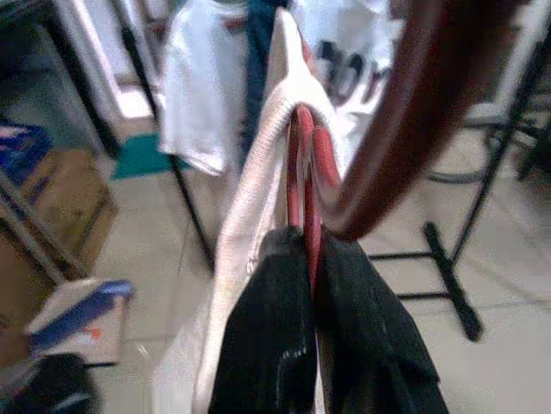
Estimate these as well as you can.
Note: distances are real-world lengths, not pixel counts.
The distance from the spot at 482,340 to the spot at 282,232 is 94 centimetres.
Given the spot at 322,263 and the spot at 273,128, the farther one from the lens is the spot at 273,128.
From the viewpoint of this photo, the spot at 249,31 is 43 centimetres away.
